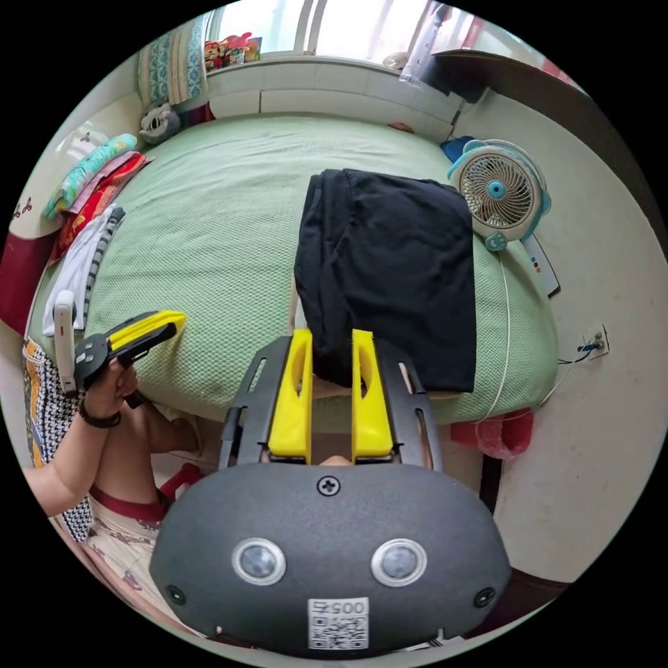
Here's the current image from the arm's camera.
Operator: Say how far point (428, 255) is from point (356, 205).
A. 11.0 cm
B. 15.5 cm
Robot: A
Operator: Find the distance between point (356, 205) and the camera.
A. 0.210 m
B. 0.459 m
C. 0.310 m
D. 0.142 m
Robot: A
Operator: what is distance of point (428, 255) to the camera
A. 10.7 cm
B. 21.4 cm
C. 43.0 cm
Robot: B
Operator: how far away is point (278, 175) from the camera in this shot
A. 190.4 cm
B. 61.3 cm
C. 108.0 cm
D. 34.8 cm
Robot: D
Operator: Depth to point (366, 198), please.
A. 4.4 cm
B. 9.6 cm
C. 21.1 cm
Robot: C
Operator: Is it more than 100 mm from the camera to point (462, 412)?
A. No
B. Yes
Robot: B
